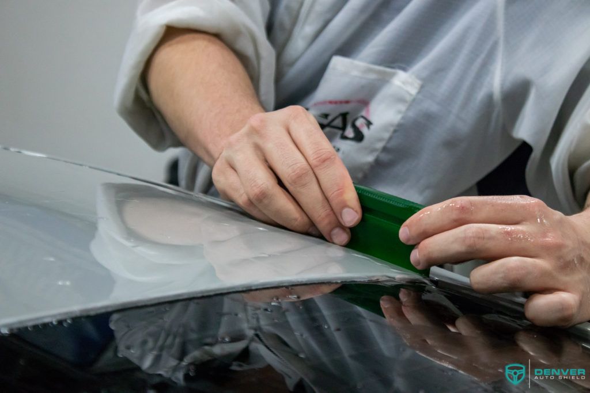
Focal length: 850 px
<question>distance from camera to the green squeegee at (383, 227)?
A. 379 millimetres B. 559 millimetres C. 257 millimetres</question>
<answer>B</answer>
